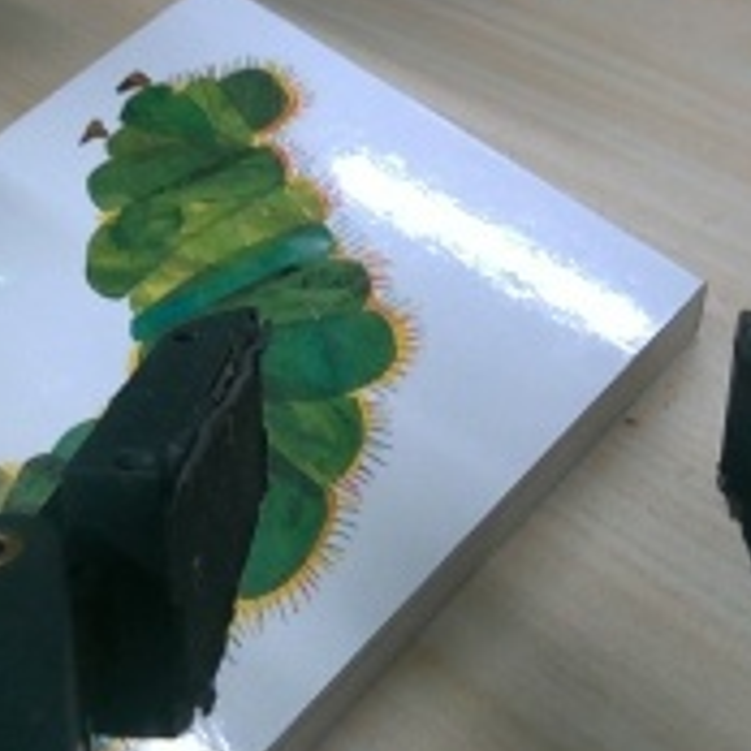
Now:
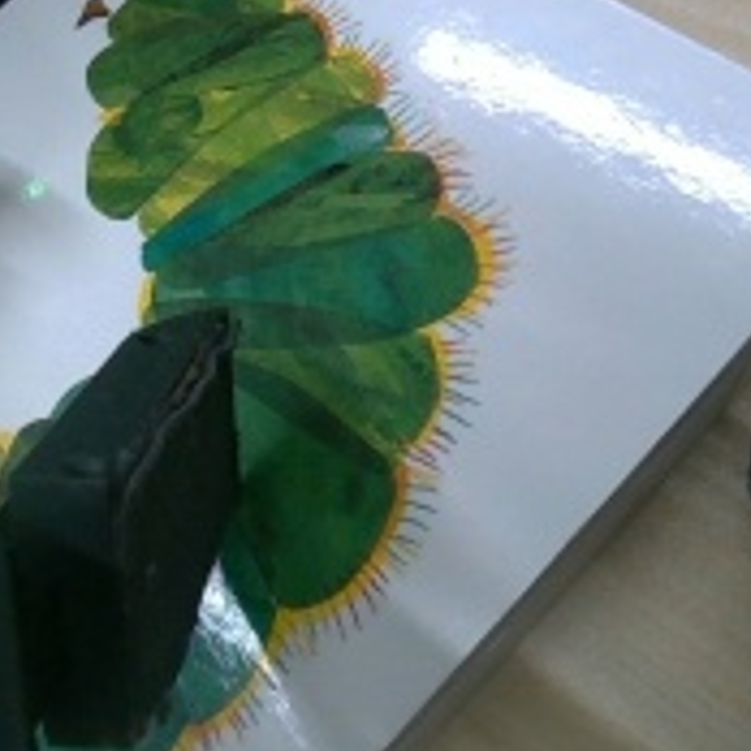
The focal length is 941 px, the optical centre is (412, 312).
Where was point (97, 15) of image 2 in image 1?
[97, 135]
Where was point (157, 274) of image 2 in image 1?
[143, 343]
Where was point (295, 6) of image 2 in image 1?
[261, 141]
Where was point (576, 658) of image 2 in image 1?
[458, 643]
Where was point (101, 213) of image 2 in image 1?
[97, 293]
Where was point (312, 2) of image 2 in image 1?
[275, 139]
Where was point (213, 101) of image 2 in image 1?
[193, 210]
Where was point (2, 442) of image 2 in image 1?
[10, 471]
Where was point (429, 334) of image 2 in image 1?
[357, 397]
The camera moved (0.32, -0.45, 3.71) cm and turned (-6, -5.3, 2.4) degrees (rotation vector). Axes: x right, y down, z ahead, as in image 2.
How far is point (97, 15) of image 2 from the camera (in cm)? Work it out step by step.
Match in image 1: (97, 135)
Lens distortion: small
Without the rotation = (97, 135) rotated by (6, 5.3, -2.4) degrees = (176, 48)
Parallax in x = 176 - 97 = 79 px
Pixels from centre = 176 - 412 = -236 px
Depth = (focal length * move right - pixels from centre * move ahead) / parallax = (941 * 0.32 - (-236) * 3.71) / 79 = (301.12 - (-875.56)) / 79 = 1176.68 / 79 = 14.9 cm
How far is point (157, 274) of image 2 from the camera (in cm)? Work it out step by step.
Match in image 1: (143, 343)
Lens distortion: small
Without the rotation = (143, 343) rotated by (6, 5.3, -2.4) degrees = (234, 254)
Parallax in x = 234 - 157 = 77 px
Pixels from centre = 234 - 412 = -178 px
Depth = (focal length * move right - pixels from centre * move ahead) / parallax = (941 * 0.32 - (-178) * 3.71) / 77 = (301.12 - (-660.38)) / 77 = 961.5 / 77 = 12.5 cm
